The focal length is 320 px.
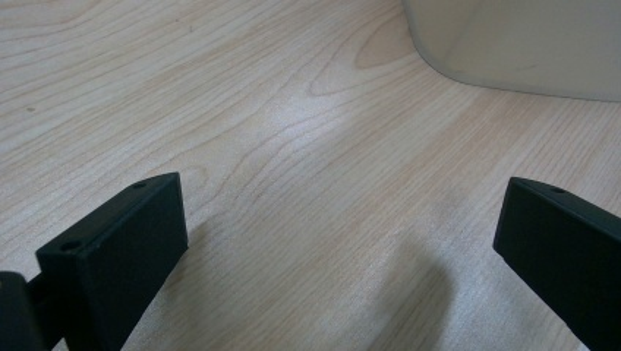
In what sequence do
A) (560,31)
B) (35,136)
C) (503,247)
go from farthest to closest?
(560,31) → (35,136) → (503,247)

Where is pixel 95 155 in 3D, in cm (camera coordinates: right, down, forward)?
(-7.4, -0.7, 10.8)

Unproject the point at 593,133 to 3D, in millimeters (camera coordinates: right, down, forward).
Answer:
(130, -19, 145)

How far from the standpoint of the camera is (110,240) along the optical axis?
0.191 ft

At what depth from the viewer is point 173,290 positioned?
0.302ft

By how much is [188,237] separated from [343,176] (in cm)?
5.7

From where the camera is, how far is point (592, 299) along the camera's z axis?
0.210 feet

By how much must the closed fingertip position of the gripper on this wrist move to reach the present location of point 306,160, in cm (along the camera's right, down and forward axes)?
(-1.1, -1.3, 0.5)

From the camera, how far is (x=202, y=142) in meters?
0.12

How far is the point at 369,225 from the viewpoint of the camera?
10.9 centimetres

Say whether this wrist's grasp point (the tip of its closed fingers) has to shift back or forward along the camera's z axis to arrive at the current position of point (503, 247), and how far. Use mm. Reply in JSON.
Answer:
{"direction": "back", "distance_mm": 26}

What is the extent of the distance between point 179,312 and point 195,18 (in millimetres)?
125

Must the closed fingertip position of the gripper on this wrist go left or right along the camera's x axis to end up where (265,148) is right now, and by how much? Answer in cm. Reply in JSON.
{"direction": "left", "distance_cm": 2.6}

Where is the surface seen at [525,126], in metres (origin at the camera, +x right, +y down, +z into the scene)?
(0.096, -0.022, 0.141)

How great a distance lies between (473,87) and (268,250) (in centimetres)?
12.1

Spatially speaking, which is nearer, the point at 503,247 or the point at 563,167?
the point at 503,247

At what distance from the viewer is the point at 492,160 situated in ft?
0.43

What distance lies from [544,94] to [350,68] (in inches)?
3.76

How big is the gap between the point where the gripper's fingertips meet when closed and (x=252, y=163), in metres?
0.03

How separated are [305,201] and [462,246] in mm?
57

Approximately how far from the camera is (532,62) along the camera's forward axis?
0.14m

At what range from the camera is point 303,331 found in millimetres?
92

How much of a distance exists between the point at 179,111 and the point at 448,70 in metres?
0.12

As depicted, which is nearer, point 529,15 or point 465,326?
point 465,326

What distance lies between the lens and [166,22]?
141mm

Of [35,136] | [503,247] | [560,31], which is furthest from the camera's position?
[560,31]

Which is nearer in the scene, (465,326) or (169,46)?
(465,326)
